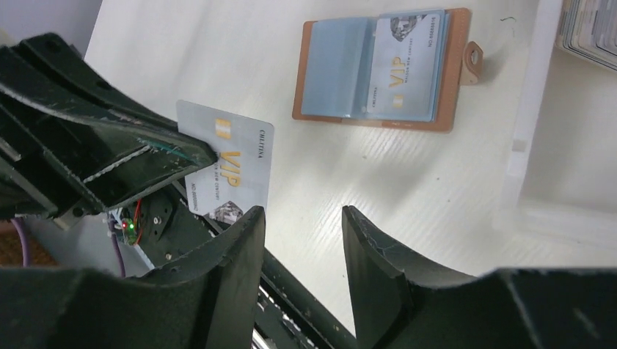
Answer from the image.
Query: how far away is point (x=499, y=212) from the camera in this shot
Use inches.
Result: 9.9 in
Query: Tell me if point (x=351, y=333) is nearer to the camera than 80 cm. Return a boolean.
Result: true
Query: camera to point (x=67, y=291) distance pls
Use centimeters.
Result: 3.2 cm
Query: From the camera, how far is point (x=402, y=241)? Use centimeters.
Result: 28.9 cm
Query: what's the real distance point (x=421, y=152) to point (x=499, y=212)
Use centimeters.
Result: 7.8 cm
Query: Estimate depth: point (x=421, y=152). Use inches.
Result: 11.1 in
